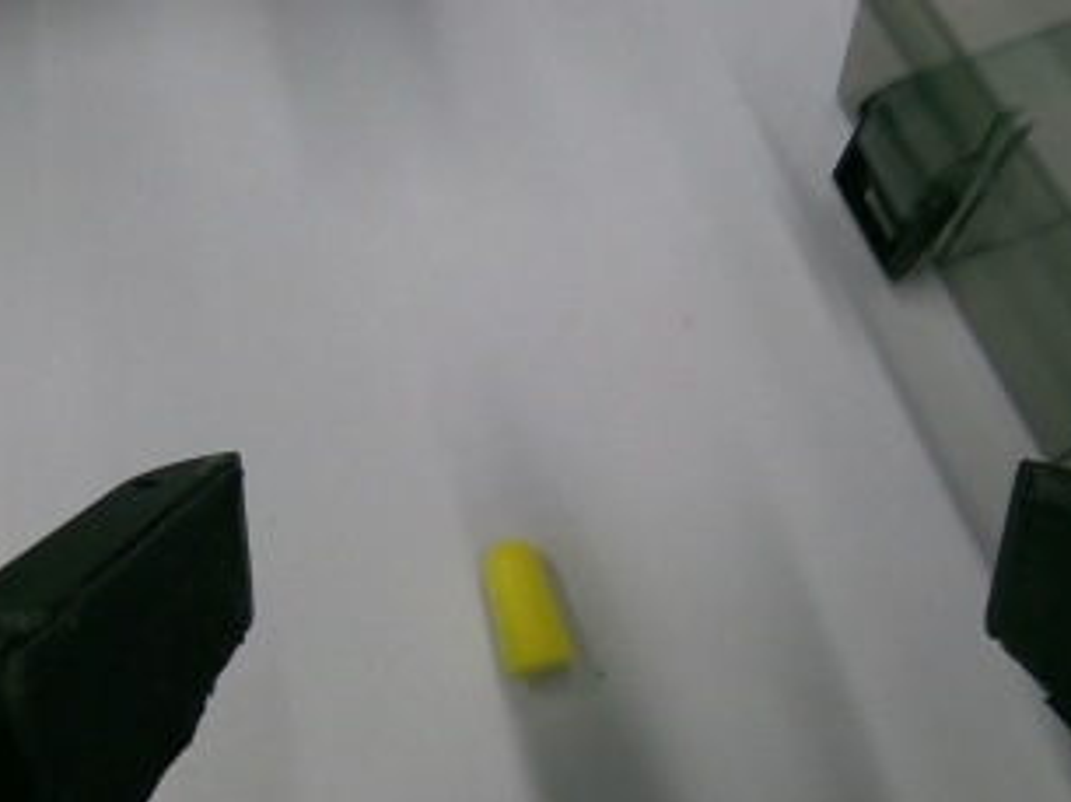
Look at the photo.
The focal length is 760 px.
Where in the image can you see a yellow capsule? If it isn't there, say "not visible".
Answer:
(x=530, y=611)
